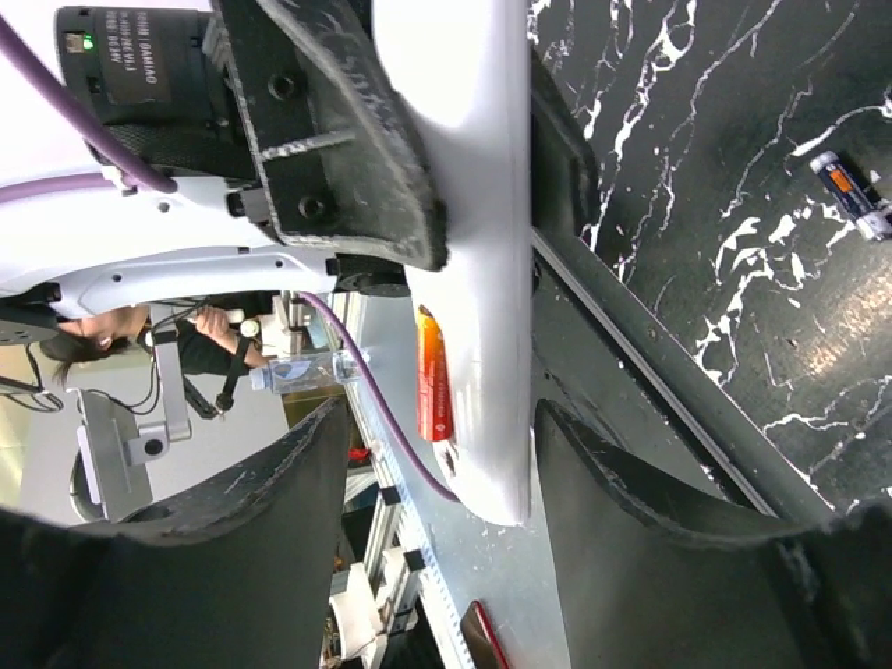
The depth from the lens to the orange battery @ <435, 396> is 5 in.
